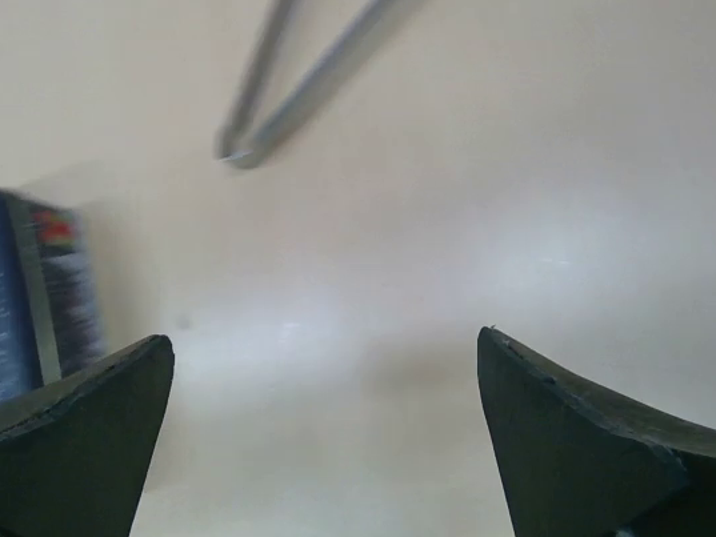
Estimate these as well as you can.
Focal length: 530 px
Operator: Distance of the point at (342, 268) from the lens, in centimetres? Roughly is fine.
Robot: about 28 centimetres
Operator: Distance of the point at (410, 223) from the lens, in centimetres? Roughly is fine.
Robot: about 28 centimetres
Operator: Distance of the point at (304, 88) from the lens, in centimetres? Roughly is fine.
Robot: about 29 centimetres
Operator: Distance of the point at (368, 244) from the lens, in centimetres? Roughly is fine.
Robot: about 28 centimetres
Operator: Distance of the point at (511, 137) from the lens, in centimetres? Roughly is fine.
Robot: about 27 centimetres
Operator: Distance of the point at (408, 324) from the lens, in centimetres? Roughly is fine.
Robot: about 27 centimetres
